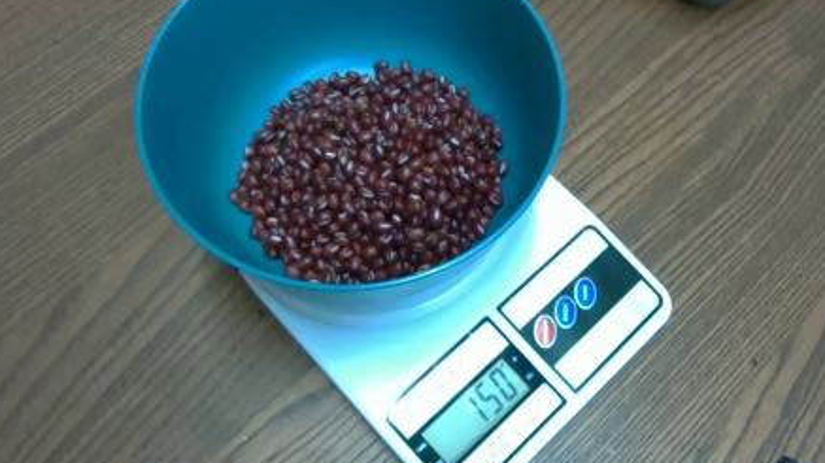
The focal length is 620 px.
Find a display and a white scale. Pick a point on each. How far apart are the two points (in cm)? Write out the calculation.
Display: at (491, 397), depth ≈ 28.9 cm
White scale: at (469, 363), depth ≈ 29.2 cm
Offset in the image plane ≈ 1.9 cm
Depth offset = 29.2 − 28.9 = 0.3 cm
Distance = √(offset in the image plane² + depth offset²) = √(1.9² + 0.3²) = 1.9 cm
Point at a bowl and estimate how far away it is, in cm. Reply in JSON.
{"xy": [306, 12], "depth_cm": 28.9}
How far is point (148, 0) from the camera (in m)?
0.379
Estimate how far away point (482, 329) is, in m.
0.296
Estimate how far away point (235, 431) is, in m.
0.294
